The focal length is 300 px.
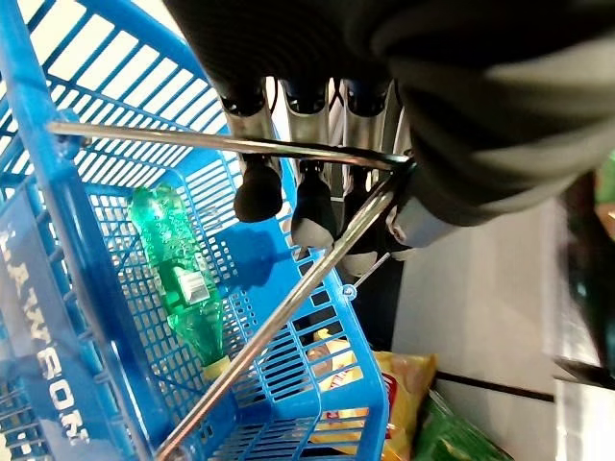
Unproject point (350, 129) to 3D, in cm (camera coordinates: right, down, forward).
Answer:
(1.4, -4.6, 11.7)

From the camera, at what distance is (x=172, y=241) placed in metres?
0.31

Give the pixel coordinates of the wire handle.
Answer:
(222,143)

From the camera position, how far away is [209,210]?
406 mm

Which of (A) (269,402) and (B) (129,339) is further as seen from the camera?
(A) (269,402)

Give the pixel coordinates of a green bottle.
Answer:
(182, 279)

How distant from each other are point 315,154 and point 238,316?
1.142ft

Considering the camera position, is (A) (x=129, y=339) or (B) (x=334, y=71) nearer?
(B) (x=334, y=71)

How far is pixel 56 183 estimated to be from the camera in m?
0.14

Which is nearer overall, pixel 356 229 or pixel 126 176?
pixel 356 229

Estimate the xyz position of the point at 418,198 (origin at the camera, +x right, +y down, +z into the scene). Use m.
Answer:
(0.030, -0.014, 0.085)

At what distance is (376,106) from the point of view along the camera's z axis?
0.11m

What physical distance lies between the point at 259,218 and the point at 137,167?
28.2 cm

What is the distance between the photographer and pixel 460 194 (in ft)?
0.22

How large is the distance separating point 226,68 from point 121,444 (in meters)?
0.19

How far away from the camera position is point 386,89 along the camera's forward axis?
103 mm

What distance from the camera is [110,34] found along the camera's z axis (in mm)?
208

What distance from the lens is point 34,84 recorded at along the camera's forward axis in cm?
14.2

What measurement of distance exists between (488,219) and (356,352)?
29.5 cm
